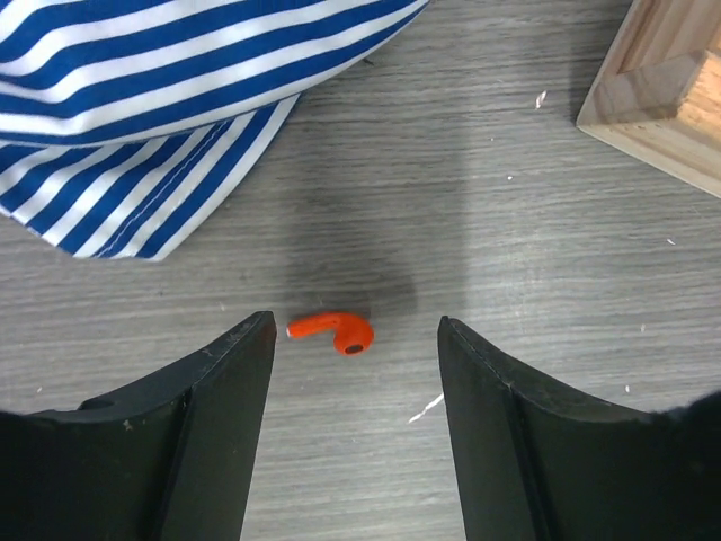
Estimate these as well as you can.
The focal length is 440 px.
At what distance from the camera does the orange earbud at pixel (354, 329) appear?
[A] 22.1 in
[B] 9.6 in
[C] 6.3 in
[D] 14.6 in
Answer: C
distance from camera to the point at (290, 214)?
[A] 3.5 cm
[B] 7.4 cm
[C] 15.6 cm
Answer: C
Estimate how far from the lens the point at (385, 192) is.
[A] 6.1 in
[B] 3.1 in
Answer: A
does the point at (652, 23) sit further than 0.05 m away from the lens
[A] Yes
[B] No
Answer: A
